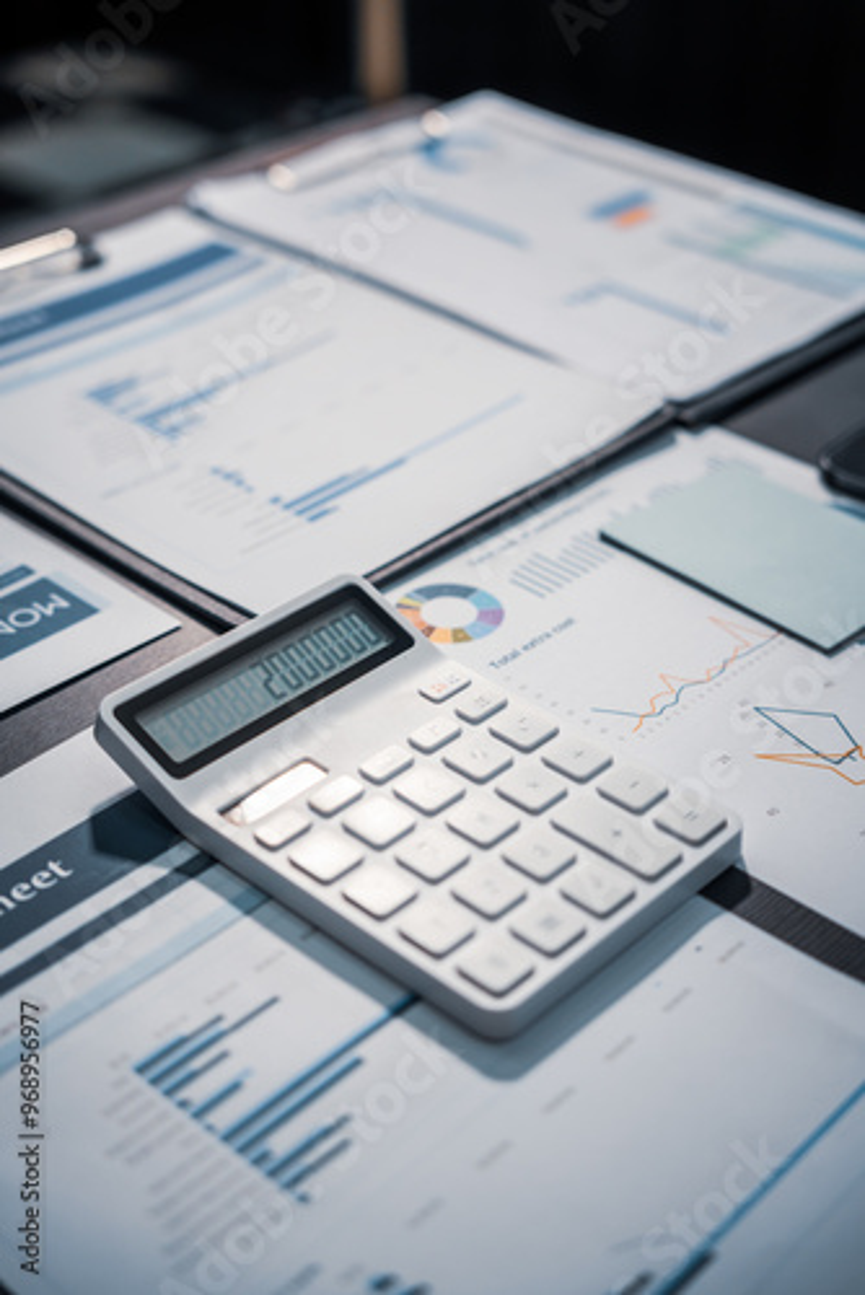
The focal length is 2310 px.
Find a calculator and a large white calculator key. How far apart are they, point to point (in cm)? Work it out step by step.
Calculator: at (413, 806), depth ≈ 64.7 cm
Large white calculator key: at (617, 835), depth ≈ 63.5 cm
Difference across the image ≈ 5.7 cm
Depth difference = 64.7 − 63.5 = 1.2 cm
Straight-line distance = √(difference across the image² + depth difference²) = √(5.7² + 1.2²) = 5.8 cm
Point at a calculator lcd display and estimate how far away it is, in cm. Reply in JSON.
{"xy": [265, 682], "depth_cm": 67.4}
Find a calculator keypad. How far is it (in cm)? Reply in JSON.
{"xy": [488, 837], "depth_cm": 63.5}
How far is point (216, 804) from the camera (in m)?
0.649
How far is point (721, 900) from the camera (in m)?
0.642
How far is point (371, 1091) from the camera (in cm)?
59.0
